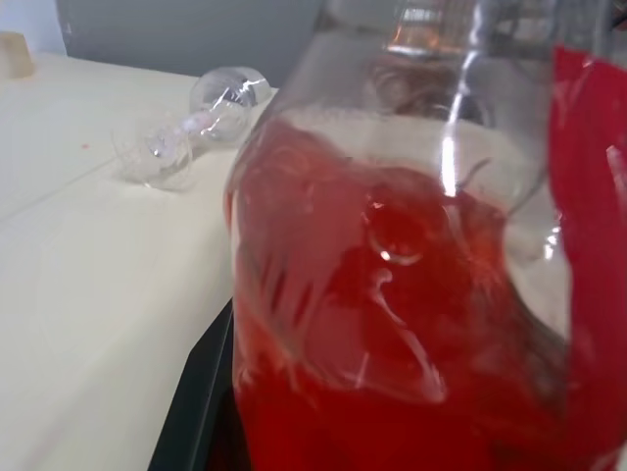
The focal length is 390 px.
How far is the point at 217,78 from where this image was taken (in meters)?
0.348

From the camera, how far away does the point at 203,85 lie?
1.144 ft

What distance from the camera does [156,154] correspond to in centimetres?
29.8

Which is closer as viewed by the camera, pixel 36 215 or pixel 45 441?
pixel 45 441

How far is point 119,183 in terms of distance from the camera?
0.309 metres

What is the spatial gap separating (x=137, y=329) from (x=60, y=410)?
47 mm

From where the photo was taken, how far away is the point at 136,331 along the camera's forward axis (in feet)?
0.616

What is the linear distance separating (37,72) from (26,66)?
0.041 m

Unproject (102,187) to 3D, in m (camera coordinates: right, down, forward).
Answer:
(-0.168, -0.040, 0.301)

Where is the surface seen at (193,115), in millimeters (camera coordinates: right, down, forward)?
(-105, -107, 332)

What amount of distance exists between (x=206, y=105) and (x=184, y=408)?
1.075ft

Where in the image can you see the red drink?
(392, 325)

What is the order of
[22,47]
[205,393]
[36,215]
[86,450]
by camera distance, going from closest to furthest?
1. [205,393]
2. [86,450]
3. [36,215]
4. [22,47]

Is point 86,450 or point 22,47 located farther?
point 22,47

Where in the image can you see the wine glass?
(196,123)

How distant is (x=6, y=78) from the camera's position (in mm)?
516

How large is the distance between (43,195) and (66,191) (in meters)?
0.015

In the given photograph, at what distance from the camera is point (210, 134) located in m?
0.337

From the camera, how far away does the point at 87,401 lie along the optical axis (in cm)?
15.6
